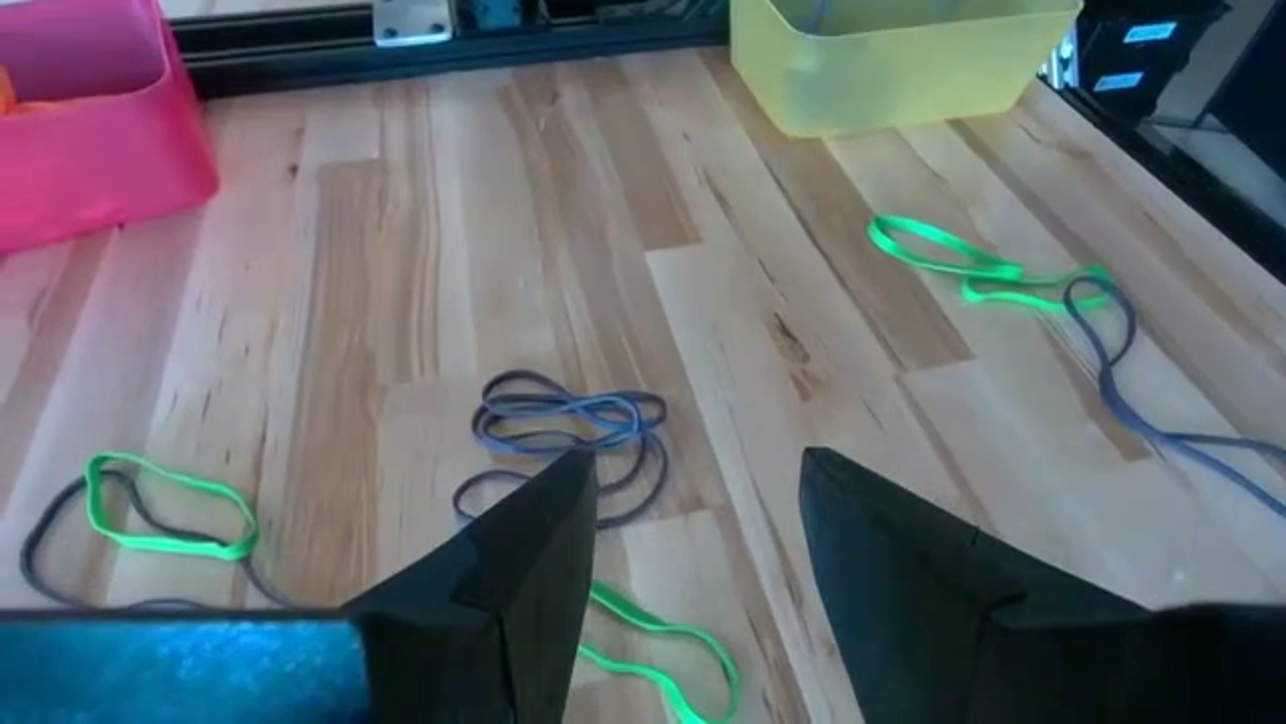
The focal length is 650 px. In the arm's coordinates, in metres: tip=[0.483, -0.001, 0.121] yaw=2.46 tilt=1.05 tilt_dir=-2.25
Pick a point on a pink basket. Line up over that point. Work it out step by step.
Pink basket: at (105, 157)
Spot straight below the gripper: (684, 686)
Offset right in the image ~ -0.271 m
Offset up in the image ~ 0.219 m
Image right, in the arm's axes = (cos(yaw), sin(yaw)) = (cos(2.46), sin(2.46)) = (-0.777, 0.630)
Image up, in the arm's axes = (-sin(yaw), cos(yaw)) = (-0.630, -0.777)
Move = offset right * image right + offset up * image up = -0.271 * (-0.777, 0.630) + 0.219 * (-0.630, -0.777) = (0.073, -0.341) m
Goal = tip + move = (0.483, -0.001) + (0.073, -0.341) = (0.556, -0.342) m
Distance to move = sqrt(0.073**2 + (-0.341)**2) = 0.349 m
Lined up already (within 0.02 m)? 0.349 >= 0.02, so no
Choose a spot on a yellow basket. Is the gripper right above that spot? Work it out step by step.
Yellow basket: at (905, 61)
Spot straight below the gripper: (684, 686)
Offset right in the image ~ 0.137 m
Offset up in the image ~ 0.318 m
Image right, in the arm's axes = (cos(yaw), sin(yaw)) = (cos(2.46), sin(2.46)) = (-0.777, 0.630)
Image up, in the arm's axes = (-sin(yaw), cos(yaw)) = (-0.630, -0.777)
Move = offset right * image right + offset up * image up = 0.137 * (-0.777, 0.630) + 0.318 * (-0.630, -0.777) = (-0.307, -0.161) m
Goal = tip + move = (0.483, -0.001) + (-0.307, -0.161) = (0.176, -0.162) m
Distance to move = sqrt((-0.307)**2 + (-0.161)**2) = 0.347 m
Lined up (within 0.02 m)? 0.347 >= 0.02, so no
